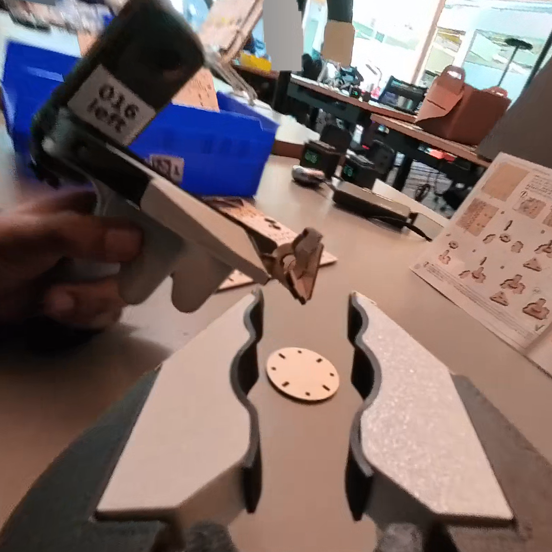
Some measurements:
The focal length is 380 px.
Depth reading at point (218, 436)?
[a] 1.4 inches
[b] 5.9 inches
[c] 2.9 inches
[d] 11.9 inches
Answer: c
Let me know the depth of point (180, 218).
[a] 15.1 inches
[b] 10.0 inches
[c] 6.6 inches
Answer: c
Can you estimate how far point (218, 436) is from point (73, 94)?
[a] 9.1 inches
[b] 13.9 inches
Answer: a
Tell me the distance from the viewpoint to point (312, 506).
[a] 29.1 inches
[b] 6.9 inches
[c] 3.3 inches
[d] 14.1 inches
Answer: b
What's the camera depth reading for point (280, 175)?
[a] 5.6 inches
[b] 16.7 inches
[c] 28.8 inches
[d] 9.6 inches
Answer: c
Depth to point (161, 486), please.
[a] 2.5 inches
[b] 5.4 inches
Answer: a
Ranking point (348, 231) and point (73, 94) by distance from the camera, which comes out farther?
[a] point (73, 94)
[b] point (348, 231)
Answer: b
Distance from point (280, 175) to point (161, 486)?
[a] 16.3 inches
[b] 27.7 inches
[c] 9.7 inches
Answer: b
